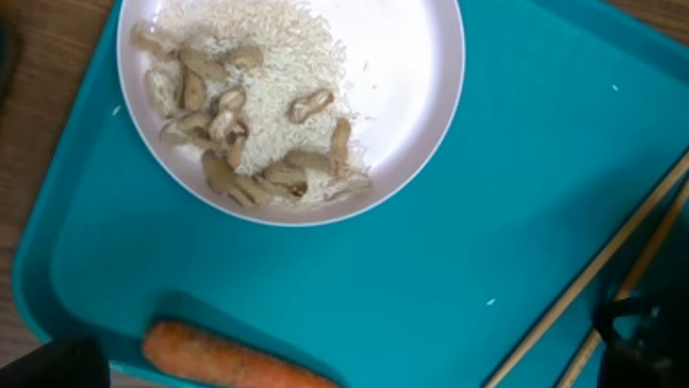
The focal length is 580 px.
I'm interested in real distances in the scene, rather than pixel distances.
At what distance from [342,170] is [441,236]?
80 mm

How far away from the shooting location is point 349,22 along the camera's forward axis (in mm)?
321

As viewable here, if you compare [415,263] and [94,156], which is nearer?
[94,156]

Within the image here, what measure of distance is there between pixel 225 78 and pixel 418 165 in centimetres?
11.8

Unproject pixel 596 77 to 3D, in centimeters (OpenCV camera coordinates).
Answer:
(16.2, -7.6, 36.4)

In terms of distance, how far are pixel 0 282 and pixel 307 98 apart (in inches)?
7.63

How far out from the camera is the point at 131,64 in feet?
0.97

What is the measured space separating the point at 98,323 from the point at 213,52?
0.538 feet

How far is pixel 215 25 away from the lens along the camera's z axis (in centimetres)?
30.3

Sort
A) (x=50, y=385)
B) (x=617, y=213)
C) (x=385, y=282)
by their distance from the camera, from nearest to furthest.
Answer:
(x=50, y=385)
(x=385, y=282)
(x=617, y=213)

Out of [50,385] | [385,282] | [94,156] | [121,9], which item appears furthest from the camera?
[385,282]

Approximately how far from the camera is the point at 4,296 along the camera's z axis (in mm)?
318

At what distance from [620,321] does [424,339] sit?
0.13m

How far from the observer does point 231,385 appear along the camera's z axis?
0.33 meters

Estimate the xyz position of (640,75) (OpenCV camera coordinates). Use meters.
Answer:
(0.195, -0.078, 0.370)

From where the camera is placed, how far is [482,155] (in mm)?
357

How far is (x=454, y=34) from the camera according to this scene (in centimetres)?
32.1

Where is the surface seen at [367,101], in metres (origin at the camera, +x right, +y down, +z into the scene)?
(0.013, -0.053, 0.330)

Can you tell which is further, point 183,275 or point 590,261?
point 590,261

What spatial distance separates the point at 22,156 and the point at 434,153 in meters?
0.23

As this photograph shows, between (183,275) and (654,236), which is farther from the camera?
(654,236)

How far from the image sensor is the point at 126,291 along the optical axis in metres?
0.33

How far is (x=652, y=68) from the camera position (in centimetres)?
37.1
